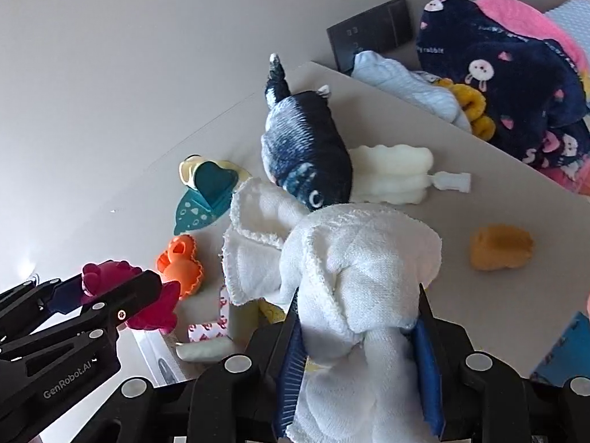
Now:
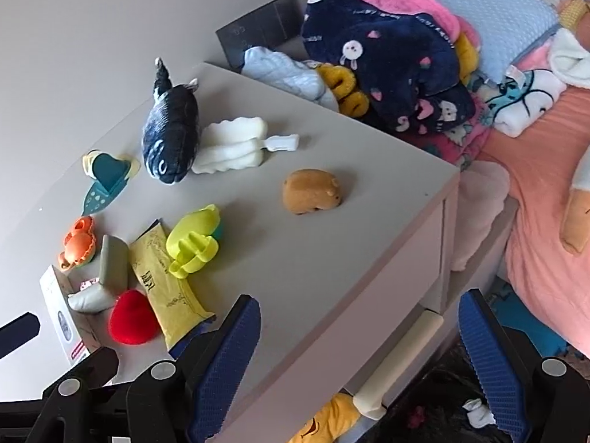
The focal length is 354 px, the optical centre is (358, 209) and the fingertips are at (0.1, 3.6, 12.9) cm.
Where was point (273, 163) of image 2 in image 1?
[441, 204]
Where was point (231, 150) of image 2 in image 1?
[393, 183]
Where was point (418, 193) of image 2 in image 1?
out of view
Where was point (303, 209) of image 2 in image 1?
[491, 267]
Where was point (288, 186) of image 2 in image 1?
[483, 242]
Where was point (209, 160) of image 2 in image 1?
[364, 192]
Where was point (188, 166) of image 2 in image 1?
[348, 199]
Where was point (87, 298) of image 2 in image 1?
[207, 350]
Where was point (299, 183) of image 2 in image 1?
[498, 241]
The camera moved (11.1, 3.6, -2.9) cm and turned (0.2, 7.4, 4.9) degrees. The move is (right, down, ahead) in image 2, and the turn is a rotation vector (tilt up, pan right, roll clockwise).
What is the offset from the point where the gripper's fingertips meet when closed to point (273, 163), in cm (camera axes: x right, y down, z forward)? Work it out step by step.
In image 1: (441, 204)
Lens distortion: small
With the camera's turn undone = (441, 204) rotated by (-0.2, -7.4, -4.9) degrees = (393, 200)
Parallax in x = 393 − 273 = 120 px
Pixels from centre = 393 − 358 = 35 px
Depth = (focal length × move right − pixels from centre × move ahead) / parallax = (354 × 11.1 − 35 × (-2.9)) / 120 = (3929.4 − (-101.5)) / 120 = 4030.9 / 120 = 33.6 cm
Right of the camera ≈ -8.3 cm
Down from the camera ≈ -4.4 cm
Offset = (right, down, depth) − fingertips = (-8.3, -4.4, 33.6) − (0.1, 3.6, 12.9) = (-8.4, -8.0, 20.7) cm
Between the fingers? no
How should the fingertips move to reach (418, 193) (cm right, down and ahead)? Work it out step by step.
In image 1: out of view, so can't triangulate
Estimated depth ≈ 28.0 cm
Right of the camera = (x − centre x) × depth / focal length = (418 − 358) × 28.0 / 354 = 4.7 cm
Down from the camera = (y − centre y) × depth / focal length = (193 − 209) × 28.0 / 354 = -1.3 cm
Offset = (right, down, depth) − fingertips = (4.7, -1.3, 28.0) − (0.1, 3.6, 12.9) = (4.6, -4.9, 15.1) cm
Between the fingers? no
